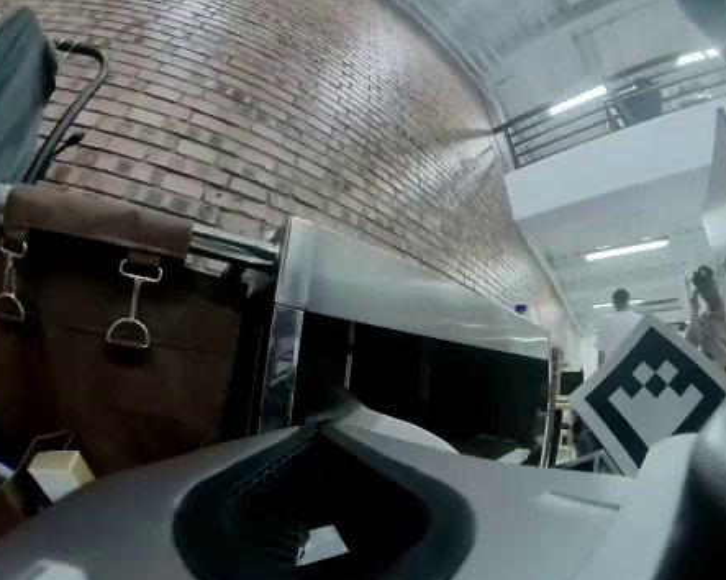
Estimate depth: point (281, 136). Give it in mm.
756
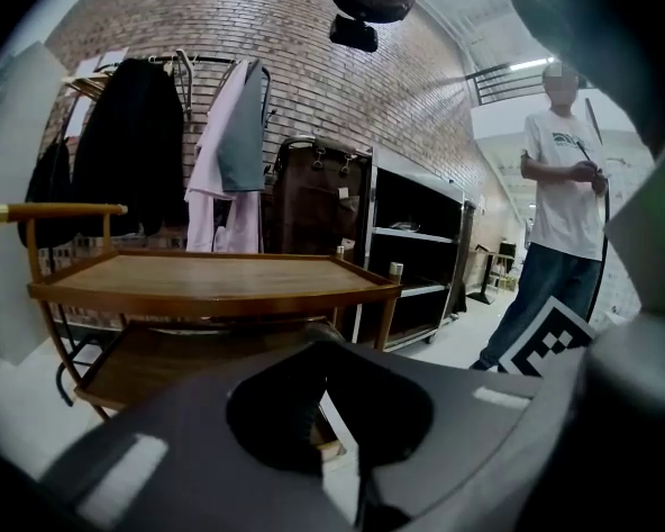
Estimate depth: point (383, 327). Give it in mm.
331
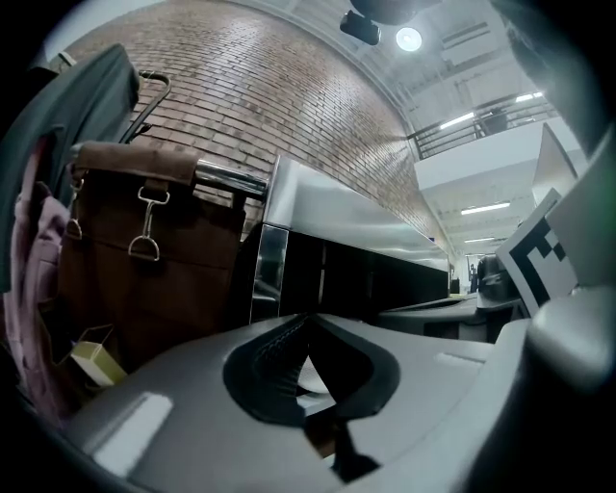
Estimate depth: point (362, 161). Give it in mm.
1122
